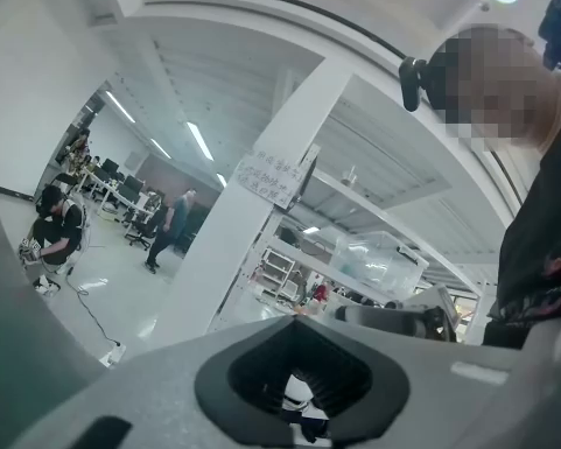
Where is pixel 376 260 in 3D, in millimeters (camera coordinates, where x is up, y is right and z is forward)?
(-200, 533, 892)

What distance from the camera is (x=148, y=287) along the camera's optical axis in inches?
88.43

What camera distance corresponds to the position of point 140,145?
462.2cm

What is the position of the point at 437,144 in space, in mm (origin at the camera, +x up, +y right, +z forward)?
(650, 1222, 1026)

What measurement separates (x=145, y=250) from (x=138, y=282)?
156.6 centimetres

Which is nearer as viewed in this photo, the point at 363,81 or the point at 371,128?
the point at 363,81

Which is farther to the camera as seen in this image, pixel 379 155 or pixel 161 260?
pixel 161 260

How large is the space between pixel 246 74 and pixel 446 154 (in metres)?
2.128

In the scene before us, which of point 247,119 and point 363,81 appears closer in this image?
point 363,81

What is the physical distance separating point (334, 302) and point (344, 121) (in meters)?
1.779

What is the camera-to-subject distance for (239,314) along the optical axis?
2.793 feet

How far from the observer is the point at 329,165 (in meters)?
2.482

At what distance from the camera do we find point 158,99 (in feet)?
9.029

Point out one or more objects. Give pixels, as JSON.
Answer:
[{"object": "pale floor", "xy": [99, 285]}]

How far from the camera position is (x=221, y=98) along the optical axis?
86.56 inches

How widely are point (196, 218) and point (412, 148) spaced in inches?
206.22

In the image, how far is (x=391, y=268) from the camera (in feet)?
2.741

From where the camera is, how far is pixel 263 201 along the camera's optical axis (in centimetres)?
76.4
